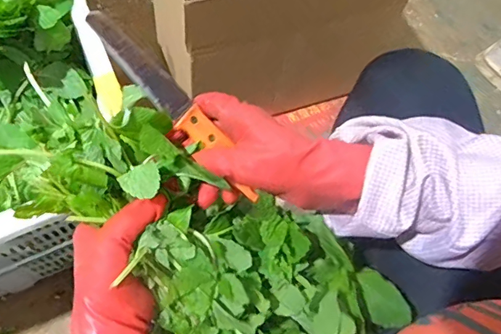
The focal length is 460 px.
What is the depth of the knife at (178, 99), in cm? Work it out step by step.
Edges: (90, 11), (258, 195)
True span across the line of sight ≈ 20.5 cm
Span in the image = √((258 − 90)² + (195 − 11)²) = 249 px
Depth = focal length × true span / span in the image = 460 × 20.5 / 249 = 37.9 cm
